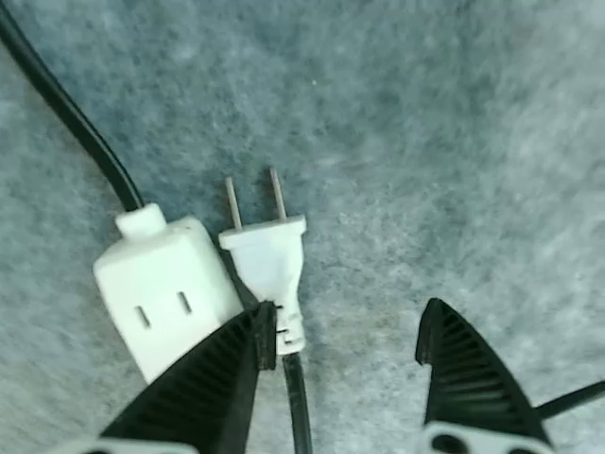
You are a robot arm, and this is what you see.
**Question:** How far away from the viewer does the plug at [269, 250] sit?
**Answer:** 115 mm

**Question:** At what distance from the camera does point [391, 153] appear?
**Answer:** 118 mm

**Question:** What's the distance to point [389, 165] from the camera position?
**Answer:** 119 mm

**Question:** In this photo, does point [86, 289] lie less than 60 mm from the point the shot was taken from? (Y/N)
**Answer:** N

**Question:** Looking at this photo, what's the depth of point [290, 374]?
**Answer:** 134 mm

